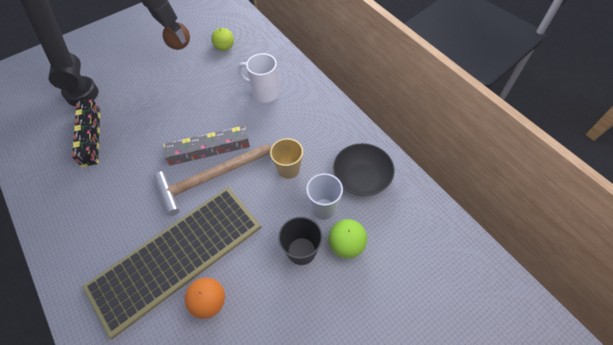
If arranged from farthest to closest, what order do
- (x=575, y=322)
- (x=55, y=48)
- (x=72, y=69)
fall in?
(x=72, y=69) → (x=55, y=48) → (x=575, y=322)

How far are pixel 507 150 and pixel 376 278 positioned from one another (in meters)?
0.404

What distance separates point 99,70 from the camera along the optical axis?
3.763 ft

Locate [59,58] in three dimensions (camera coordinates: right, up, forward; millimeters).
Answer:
(-596, 274, 957)

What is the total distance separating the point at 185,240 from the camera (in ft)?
2.787

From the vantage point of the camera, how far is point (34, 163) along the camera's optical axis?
0.983 meters

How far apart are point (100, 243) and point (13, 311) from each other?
100.3 centimetres

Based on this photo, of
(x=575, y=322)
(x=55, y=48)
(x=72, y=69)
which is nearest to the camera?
(x=575, y=322)

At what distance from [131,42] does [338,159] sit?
0.760 metres

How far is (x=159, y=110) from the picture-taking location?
1062mm

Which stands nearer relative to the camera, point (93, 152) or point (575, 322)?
point (575, 322)

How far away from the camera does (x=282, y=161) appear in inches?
37.78

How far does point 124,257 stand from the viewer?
839 millimetres

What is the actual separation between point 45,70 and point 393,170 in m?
1.029

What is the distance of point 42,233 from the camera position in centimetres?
88.5

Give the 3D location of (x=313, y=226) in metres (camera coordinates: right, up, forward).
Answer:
(0.015, -0.110, 0.806)

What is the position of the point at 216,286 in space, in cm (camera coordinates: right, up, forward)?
(-17.1, -21.7, 75.5)

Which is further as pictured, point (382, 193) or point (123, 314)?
point (382, 193)

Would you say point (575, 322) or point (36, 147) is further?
point (36, 147)

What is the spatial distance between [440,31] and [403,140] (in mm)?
651

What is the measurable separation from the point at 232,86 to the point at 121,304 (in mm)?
612

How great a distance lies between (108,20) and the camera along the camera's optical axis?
4.135ft

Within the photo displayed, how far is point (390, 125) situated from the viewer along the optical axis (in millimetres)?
1230
